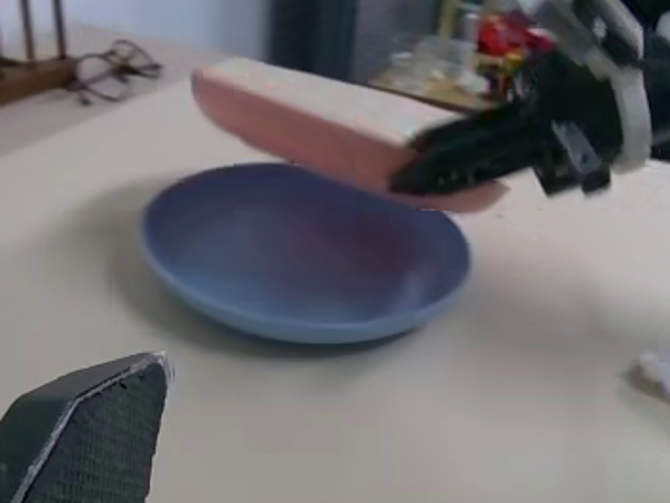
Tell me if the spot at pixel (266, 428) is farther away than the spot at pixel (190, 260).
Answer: no
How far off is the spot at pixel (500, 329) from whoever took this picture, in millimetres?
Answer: 394 millimeters
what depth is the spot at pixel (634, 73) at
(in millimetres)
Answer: 321 millimeters
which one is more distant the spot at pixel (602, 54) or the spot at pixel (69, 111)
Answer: the spot at pixel (69, 111)
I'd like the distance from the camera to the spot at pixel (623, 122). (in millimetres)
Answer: 331 millimeters
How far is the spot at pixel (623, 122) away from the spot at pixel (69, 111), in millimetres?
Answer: 448 millimeters
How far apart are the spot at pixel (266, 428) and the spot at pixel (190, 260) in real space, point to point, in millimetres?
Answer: 126 millimeters
